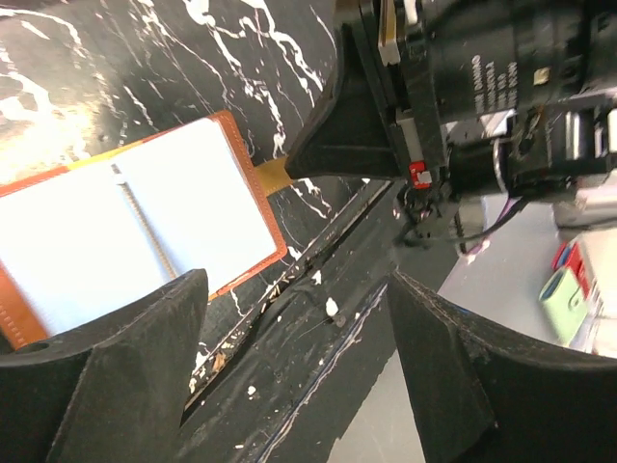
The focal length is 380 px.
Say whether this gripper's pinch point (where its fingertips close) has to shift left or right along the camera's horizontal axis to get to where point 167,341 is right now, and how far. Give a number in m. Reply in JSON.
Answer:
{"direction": "left", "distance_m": 0.035}

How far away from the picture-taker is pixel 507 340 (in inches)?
3.18

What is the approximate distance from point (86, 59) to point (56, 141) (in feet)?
0.164

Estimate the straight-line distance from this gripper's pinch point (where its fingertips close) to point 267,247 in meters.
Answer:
0.100

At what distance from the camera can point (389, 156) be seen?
0.692 ft

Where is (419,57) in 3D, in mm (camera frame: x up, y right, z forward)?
(68, 45, 143)

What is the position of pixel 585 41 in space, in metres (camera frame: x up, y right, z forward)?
(0.074, 0.109, 0.143)

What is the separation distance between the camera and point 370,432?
32.9 cm

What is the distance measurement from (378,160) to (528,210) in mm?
460

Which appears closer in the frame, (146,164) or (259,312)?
(146,164)

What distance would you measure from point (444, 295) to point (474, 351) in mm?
360

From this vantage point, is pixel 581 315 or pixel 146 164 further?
pixel 581 315

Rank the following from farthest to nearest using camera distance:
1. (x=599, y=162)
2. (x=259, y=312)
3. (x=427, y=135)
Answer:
(x=599, y=162), (x=259, y=312), (x=427, y=135)

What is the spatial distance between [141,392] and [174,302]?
2.8 cm

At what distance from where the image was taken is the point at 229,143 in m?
0.235

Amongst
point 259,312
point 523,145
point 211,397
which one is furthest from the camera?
point 523,145

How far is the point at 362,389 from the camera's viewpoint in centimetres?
32.4

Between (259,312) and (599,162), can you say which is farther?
(599,162)

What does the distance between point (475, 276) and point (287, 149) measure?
11.85 inches

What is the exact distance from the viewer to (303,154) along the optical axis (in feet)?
0.773

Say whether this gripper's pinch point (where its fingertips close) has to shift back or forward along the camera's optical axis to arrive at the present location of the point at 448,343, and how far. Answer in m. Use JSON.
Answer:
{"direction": "back", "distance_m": 0.060}

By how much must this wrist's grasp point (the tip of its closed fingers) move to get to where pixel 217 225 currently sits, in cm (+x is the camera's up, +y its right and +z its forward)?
(2.4, -4.9, 7.8)

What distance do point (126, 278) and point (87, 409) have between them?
148 millimetres

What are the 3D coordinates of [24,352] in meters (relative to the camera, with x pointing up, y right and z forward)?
(-0.022, -0.052, 0.069)

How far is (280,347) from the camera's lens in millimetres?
279

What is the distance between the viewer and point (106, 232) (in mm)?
196

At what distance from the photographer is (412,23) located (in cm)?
13.7
